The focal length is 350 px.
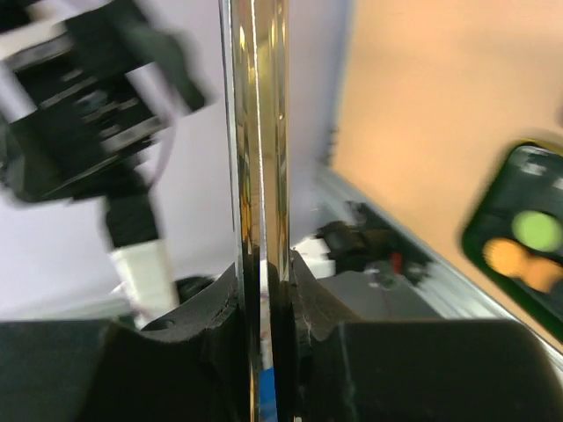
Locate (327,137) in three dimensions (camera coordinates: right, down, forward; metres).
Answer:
(0.104, -0.178, 0.813)

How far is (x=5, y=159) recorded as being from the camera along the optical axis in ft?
0.649

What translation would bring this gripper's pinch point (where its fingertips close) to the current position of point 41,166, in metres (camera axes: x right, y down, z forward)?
(-0.143, -0.048, 0.062)

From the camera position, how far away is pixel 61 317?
2.460ft

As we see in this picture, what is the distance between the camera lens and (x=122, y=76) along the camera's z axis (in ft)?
0.799

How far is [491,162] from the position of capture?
44.5cm

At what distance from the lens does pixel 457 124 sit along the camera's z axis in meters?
0.480

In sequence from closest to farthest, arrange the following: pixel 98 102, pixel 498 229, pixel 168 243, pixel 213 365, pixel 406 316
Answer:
1. pixel 213 365
2. pixel 98 102
3. pixel 498 229
4. pixel 406 316
5. pixel 168 243

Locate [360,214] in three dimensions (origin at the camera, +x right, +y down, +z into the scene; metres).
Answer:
(0.159, 0.003, 0.721)

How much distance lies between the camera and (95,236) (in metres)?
0.694

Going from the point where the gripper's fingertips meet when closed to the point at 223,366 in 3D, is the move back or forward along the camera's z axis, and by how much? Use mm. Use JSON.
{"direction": "back", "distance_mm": 83}

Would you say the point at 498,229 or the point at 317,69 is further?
the point at 317,69

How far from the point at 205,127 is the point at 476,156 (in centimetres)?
49.6

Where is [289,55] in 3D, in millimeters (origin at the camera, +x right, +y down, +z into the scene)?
(13, -315, 689)

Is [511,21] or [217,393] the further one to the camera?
[511,21]

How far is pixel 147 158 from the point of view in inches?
27.12

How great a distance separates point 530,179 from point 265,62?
17.36 inches

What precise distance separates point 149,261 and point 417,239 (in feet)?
1.398

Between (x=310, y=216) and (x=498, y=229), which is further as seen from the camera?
(x=310, y=216)

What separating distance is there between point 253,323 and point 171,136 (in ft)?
2.172

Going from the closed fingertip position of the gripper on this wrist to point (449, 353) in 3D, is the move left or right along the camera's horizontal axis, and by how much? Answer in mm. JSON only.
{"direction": "right", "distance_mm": 21}

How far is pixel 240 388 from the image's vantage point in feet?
0.294

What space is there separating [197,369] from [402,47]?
607mm

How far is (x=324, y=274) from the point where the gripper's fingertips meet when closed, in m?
0.450

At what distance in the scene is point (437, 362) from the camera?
0.103 ft

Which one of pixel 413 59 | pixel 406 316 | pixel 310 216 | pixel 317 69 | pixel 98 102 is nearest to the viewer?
pixel 98 102

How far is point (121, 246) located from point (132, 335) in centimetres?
37.3
